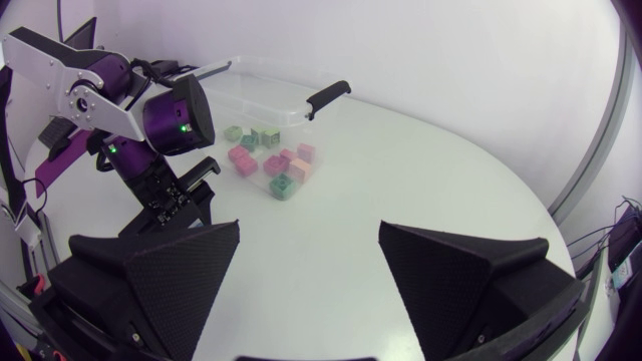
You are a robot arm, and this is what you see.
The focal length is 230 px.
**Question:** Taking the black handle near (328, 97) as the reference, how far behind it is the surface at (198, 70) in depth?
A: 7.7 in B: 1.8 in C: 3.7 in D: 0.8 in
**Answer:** C

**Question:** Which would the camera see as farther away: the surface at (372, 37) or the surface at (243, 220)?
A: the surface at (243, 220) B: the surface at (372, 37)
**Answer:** B

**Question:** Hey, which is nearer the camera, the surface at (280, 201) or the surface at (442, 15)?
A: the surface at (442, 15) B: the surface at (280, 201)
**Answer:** B

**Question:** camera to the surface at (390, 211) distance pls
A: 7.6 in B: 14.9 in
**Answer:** B

